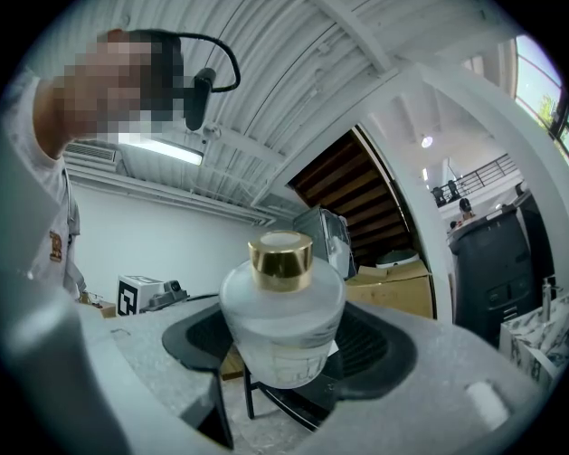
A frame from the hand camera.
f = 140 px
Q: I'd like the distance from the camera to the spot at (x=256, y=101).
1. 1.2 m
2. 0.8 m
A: 1
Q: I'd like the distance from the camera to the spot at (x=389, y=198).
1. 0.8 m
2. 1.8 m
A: 2
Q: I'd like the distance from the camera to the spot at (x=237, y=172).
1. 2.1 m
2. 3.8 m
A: 1
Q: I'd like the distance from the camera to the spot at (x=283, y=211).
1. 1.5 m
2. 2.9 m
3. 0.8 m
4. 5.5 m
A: 2
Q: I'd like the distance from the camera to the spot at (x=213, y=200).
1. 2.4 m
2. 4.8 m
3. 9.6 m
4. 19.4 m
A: 1
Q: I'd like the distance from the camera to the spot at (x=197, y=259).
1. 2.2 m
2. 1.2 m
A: 1
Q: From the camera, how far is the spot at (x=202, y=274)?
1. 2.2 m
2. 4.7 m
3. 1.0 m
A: 1
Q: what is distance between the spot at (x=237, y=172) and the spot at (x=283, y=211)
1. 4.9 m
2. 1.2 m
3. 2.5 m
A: 2
